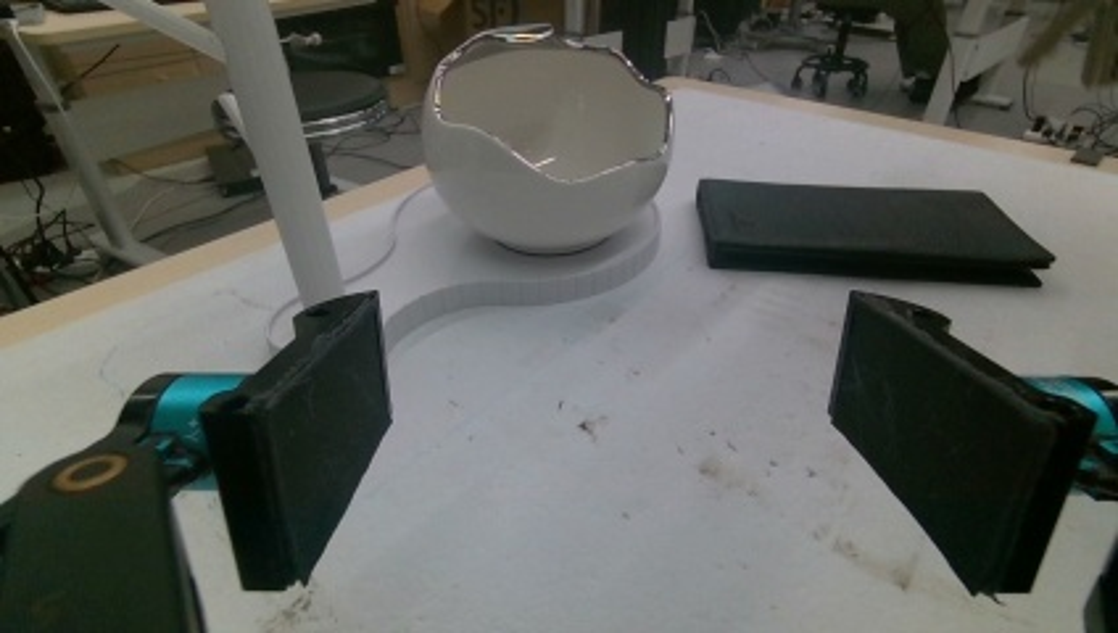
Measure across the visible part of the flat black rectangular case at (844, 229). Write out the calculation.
True size ≈ 18.9 cm
Endpoints: (703, 223), (1032, 239)
Apparent size = √((1032 − 703)² + (239 − 223)²) = 329 px
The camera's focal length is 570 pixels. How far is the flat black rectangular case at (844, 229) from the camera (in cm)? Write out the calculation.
Distance from the camera = focal length × true size / apparent size = 570 × 18.9 / 329 = 32.7 cm
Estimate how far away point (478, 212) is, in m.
0.292
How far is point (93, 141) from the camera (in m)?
1.332
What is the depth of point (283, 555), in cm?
6.1
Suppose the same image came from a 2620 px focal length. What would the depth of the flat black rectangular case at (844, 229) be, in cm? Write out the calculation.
Distance from the camera = focal length × true size / apparent size = 2620 × 18.9 / 329 = 150.5 cm
